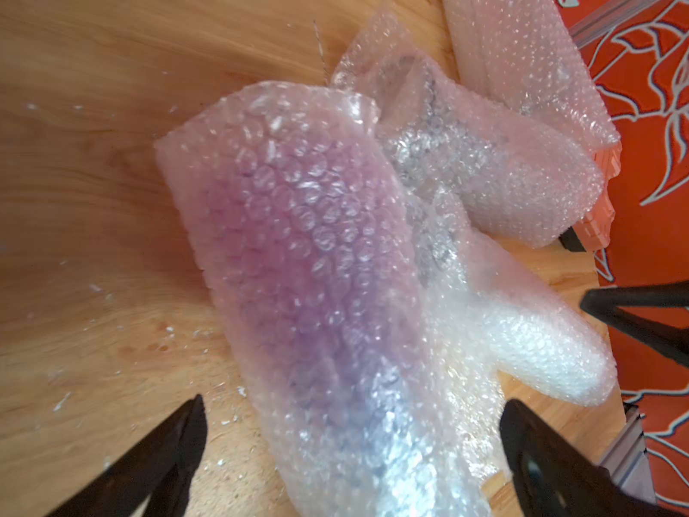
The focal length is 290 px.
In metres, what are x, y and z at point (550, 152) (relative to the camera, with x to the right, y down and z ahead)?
(0.181, -0.087, 0.245)

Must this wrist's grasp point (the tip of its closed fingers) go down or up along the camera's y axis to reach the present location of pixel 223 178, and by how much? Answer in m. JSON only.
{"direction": "up", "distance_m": 0.079}

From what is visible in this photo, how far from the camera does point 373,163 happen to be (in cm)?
13.8

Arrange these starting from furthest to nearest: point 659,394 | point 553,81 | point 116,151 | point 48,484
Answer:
point 659,394 → point 553,81 → point 116,151 → point 48,484

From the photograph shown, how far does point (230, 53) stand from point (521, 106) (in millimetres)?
286

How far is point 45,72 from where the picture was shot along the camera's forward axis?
158 millimetres

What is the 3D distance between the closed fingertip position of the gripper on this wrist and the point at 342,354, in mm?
29

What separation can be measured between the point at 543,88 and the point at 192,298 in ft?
1.202

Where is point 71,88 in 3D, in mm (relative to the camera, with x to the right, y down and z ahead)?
(-150, -88, 163)

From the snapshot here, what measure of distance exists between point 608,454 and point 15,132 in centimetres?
74.8

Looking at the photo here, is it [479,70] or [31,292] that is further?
[479,70]

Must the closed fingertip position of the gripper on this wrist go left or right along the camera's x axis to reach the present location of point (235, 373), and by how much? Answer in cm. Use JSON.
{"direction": "left", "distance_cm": 7.3}

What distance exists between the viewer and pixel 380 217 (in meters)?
0.132

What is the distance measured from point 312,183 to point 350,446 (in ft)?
0.347

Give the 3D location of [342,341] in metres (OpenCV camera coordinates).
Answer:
(-0.001, 0.032, 0.123)

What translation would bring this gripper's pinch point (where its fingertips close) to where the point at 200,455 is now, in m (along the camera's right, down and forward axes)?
(-0.051, 0.012, 0.002)

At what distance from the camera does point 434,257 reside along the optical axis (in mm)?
194

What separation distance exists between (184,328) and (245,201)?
0.331 ft

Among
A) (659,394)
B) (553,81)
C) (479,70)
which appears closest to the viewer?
(553,81)

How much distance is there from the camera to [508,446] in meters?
0.091

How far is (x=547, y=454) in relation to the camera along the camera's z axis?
0.237 ft

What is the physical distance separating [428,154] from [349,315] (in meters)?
0.123

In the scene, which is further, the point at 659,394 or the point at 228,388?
the point at 659,394

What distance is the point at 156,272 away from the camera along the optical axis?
0.174 m

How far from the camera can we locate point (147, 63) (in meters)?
0.184

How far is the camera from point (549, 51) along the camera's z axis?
0.285 metres

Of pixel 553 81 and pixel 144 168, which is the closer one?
pixel 144 168
